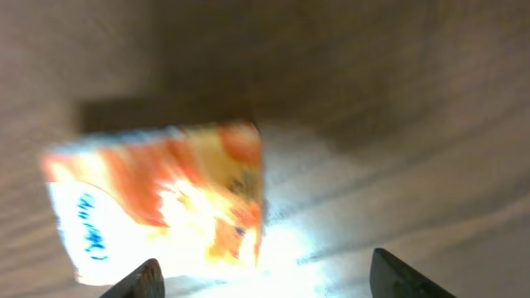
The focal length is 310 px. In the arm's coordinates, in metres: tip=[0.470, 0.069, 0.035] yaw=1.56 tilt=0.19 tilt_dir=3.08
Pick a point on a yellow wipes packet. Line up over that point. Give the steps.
Yellow wipes packet: pixel (155, 190)
Where the gripper would land: (258, 240)
Error right in the image ≈ -0.037 m
Error up in the image ≈ 0.023 m
Image right, in the arm's axes = (cos(yaw), sin(yaw)) = (cos(1.56), sin(1.56)) = (0.011, 1.000)
Image up, in the arm's axes = (-sin(yaw), cos(yaw)) = (-1.000, 0.011)
Move = error right × image right + error up × image up = -0.037 × (0.011, 1.000) + 0.023 × (-1.000, 0.011) = (-0.023, -0.037) m
New position = tip + move = (0.470, 0.069) + (-0.023, -0.037) = (0.447, 0.032) m
Distance to move = √((-0.023)² + (-0.037)²) = 0.044 m
Lined up to begin with (within 0.02 m)? 0.044 ≥ 0.02, so no
